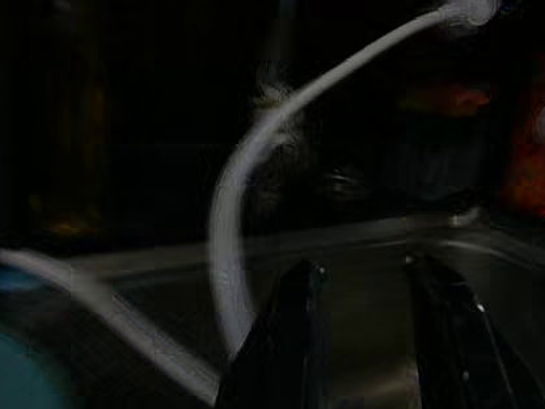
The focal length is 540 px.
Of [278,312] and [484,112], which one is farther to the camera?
[484,112]

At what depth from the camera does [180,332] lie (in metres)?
0.468

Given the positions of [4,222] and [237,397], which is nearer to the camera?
[237,397]

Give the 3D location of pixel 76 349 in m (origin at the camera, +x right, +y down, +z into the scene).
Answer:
(-0.144, 0.107, 0.408)

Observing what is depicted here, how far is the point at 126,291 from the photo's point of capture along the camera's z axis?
0.432 m

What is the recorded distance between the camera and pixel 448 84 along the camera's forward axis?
632 millimetres

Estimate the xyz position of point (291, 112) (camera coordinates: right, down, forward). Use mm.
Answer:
(15, -72, 412)

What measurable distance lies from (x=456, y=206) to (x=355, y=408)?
0.275 metres

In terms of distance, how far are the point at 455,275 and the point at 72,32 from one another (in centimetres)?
37.7

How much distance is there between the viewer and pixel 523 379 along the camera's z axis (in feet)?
0.229

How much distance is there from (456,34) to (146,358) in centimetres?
40.2

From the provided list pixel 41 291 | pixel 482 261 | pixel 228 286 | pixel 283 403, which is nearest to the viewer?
pixel 283 403

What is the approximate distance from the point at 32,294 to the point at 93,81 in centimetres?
16.3

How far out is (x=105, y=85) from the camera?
0.427 meters

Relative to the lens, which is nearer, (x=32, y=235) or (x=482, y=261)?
(x=32, y=235)

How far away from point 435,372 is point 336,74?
0.370 metres

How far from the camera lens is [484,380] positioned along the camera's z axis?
6.9 cm

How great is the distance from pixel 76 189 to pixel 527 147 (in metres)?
0.510

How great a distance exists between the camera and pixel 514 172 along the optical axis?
2.119ft

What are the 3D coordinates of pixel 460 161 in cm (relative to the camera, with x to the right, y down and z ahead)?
(23.6, -5.4, 65.1)

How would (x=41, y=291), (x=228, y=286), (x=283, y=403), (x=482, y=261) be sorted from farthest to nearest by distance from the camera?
(x=482, y=261)
(x=41, y=291)
(x=228, y=286)
(x=283, y=403)

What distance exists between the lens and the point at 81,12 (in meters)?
0.394

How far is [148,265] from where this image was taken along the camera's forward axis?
1.478 feet
